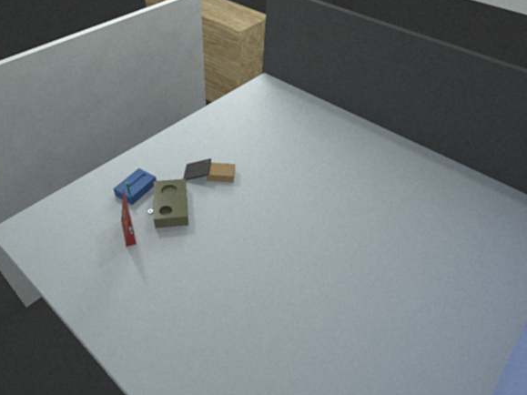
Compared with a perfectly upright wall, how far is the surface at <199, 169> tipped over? 69°
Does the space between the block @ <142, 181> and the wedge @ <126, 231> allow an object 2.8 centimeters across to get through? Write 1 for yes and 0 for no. 1
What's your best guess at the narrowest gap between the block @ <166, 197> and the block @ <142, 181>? 1.2 centimeters
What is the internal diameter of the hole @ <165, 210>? 3.3 centimeters
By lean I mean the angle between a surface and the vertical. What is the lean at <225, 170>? 89°
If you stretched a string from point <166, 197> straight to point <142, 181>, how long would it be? 9.6 centimeters
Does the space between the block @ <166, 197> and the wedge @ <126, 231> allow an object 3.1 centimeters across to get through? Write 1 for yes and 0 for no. 1
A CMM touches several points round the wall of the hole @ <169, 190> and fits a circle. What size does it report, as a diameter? 4.3 centimeters
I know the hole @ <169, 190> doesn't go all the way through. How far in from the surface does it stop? 0.9 centimeters
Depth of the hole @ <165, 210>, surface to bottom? 1.4 centimeters
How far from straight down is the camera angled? 44°
